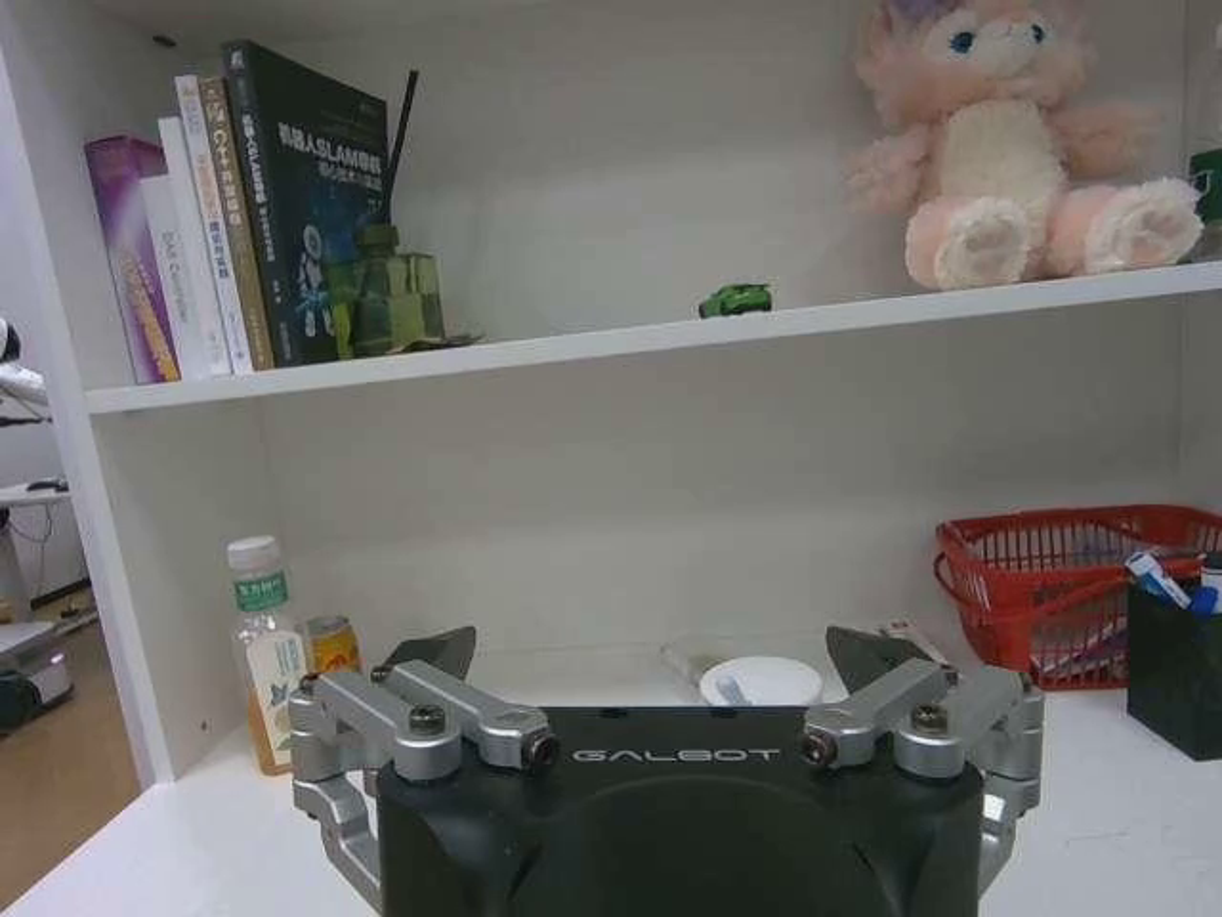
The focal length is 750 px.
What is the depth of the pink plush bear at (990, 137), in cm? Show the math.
Physical size ≈ 22.2 cm
Endpoints: (868, 150), (1153, 121)
Apparent size = √((1153 − 868)² + (150 − 121)²) = 286 px
Depth = focal length × physical size ÷ apparent size = 750 × 22.2 ÷ 286 = 58.2 cm
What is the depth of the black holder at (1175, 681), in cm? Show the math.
Physical size ≈ 10.6 cm
Endpoints: (1175, 606), (1175, 746)
Apparent size = 746 − 606 = 140 px
Depth = focal length × physical size ÷ apparent size = 750 × 10.6 ÷ 140 = 56.8 cm
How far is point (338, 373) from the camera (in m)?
0.573
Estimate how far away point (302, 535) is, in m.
0.863
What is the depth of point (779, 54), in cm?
71.8
